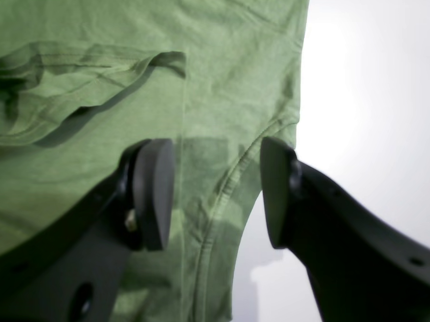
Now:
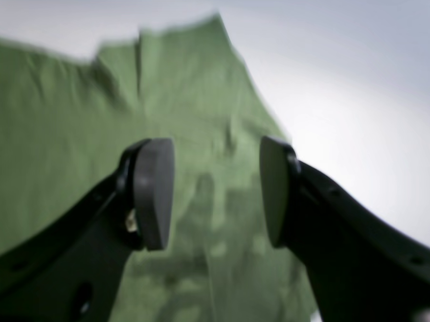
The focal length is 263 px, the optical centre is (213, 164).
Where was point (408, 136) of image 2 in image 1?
[418, 8]
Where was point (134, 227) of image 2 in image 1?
on the gripper
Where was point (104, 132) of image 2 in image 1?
out of view
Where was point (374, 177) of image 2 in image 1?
[371, 37]
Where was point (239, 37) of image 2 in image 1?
out of view
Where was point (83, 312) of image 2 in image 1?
on the gripper
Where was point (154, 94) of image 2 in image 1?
out of view
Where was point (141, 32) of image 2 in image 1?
out of view
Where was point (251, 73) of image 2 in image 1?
out of view
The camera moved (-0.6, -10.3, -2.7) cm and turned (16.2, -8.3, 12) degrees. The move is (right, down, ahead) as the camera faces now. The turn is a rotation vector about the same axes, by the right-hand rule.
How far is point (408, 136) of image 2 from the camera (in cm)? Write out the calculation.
Same point in image 1: (418, 8)
Lens distortion: small
Without the rotation = (418, 8) rotated by (-16.2, 8.3, -12) degrees = (420, 44)
Parallax in y = 44 - 136 = -92 px
Pixels from centre = 44 - 164 = -120 px
Depth = (focal length × move down - pixels from centre × move ahead) / parallax = (263 × (-10.3) - (-120) × (-2.7)) / (-92) = (-2708.9 - 324) / (-92) = -3032.9 / (-92) = 33.0 cm
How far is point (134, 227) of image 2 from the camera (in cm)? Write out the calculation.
Same point in image 1: it moves with the camera, so can't triangulate
Depth ≈ 9.2 cm
